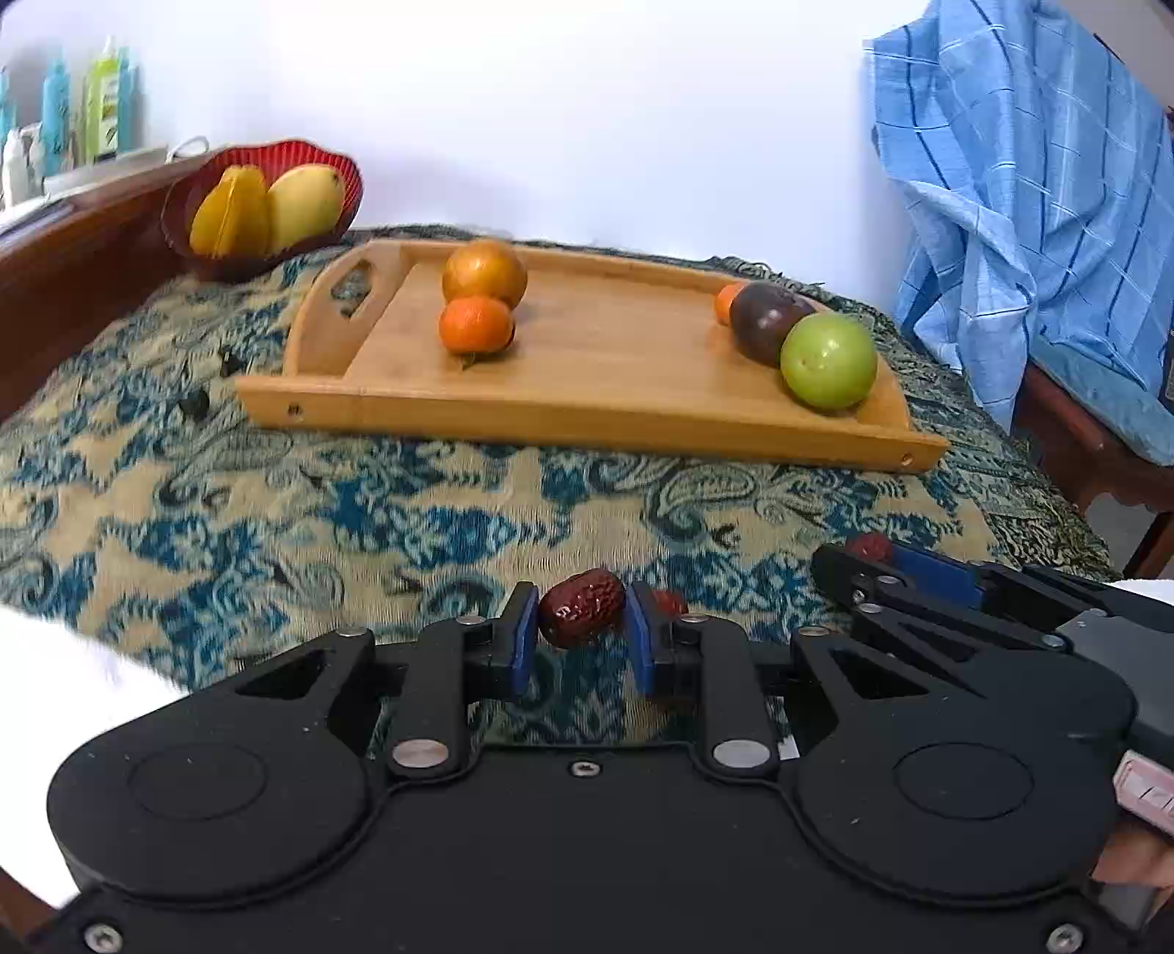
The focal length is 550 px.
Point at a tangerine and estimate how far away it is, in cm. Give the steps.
Position in the image: (475, 326)
Opposite edges: (438, 326), (514, 326)
Size in the image = 514 - 438 = 76 px
Physical size ≈ 4.0 cm
Depth = focal length · physical size / size in the image = 550 · 4.0 / 76 = 28.9 cm
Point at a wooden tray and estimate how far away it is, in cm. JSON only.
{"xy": [621, 359], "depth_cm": 32.0}
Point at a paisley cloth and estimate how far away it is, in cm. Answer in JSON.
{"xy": [189, 544], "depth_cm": 17.4}
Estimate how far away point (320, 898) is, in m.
0.035
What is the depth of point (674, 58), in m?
0.550
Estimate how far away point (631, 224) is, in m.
0.681
